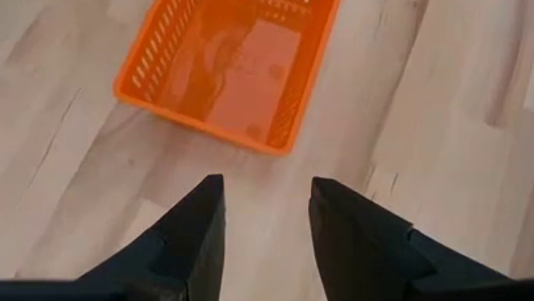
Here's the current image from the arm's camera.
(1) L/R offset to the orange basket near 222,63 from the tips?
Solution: Left: 0.019 m.
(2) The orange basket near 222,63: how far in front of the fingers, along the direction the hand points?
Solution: Approximately 0.219 m.
